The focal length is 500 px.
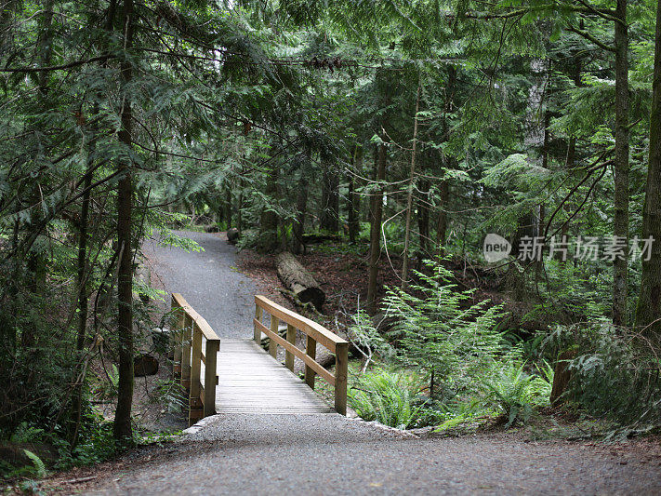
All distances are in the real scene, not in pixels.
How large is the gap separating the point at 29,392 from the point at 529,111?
40.7ft

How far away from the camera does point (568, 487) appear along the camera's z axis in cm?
322

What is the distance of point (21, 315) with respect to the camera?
4.61m

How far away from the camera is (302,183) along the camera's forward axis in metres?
7.60

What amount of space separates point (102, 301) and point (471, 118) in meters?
5.74

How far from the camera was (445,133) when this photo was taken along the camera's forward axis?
12946 millimetres

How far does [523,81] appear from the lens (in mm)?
13637

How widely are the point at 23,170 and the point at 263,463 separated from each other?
311 cm

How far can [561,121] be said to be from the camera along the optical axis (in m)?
7.96

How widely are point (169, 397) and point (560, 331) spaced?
164 inches

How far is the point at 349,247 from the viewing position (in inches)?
799

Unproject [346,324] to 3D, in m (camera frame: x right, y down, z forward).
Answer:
(0.42, 2.06, 13.59)

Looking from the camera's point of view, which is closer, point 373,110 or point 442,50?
point 442,50

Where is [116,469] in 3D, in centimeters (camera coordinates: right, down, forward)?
(-184, 190, 427)

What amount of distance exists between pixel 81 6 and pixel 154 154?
7.48ft

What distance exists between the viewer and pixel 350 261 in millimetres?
18446

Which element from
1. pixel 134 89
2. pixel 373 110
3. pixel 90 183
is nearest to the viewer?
pixel 134 89

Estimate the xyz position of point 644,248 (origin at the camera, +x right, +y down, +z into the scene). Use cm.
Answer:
(314, 1, 510)

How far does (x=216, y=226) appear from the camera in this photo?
27.7 metres

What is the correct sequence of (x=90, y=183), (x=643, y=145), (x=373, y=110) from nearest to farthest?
(x=90, y=183) → (x=643, y=145) → (x=373, y=110)

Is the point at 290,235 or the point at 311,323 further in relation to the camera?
the point at 290,235

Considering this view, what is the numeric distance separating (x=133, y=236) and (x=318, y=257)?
44.9ft
